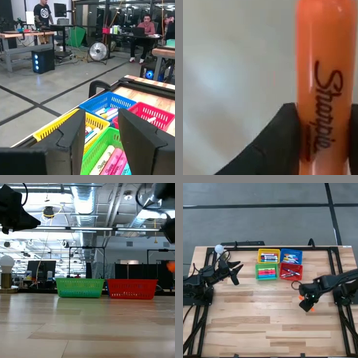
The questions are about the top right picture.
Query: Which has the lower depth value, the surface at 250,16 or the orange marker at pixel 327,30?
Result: orange marker at pixel 327,30
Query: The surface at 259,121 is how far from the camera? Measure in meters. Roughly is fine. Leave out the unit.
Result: 0.21
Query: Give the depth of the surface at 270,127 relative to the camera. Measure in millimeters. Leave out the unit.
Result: 87
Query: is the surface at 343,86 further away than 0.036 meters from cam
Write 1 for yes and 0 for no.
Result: 1
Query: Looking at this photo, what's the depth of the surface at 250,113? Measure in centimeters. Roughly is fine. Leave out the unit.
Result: 21
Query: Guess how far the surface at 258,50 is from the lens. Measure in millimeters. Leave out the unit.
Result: 189
